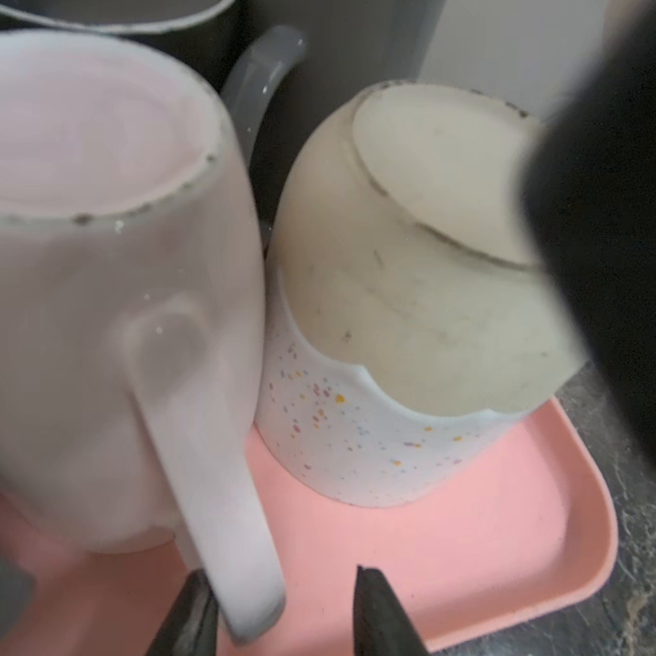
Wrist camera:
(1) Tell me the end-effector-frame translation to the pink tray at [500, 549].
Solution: right 3.0 in, then down 1.5 in, then forward 1.7 in
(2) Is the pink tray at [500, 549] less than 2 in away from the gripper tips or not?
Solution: no
